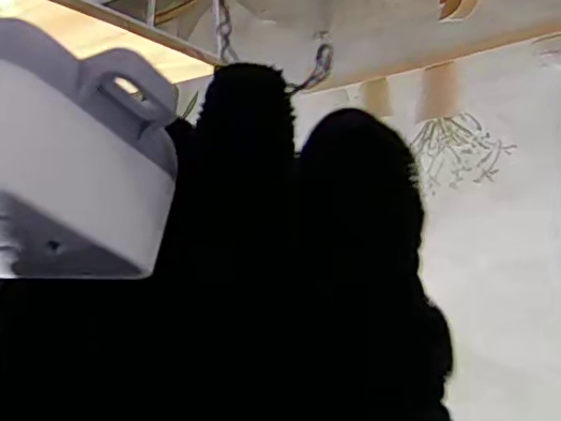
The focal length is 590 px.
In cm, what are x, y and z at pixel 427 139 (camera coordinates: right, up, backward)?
(11.9, 6.2, -55.5)

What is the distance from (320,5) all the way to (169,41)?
1.056ft

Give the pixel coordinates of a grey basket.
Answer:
(44, 186)

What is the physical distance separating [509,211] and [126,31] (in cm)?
33.0

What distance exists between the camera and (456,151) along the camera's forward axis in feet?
1.766

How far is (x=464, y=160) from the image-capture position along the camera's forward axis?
53.4cm

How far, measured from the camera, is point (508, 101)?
523 mm

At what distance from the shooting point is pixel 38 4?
268 millimetres

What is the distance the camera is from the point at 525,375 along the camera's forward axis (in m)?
0.491

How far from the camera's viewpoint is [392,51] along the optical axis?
0.587 metres

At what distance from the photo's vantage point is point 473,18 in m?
0.550

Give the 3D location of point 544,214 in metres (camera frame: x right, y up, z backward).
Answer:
(0.184, -0.001, -0.496)

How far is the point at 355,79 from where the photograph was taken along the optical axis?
0.604 metres
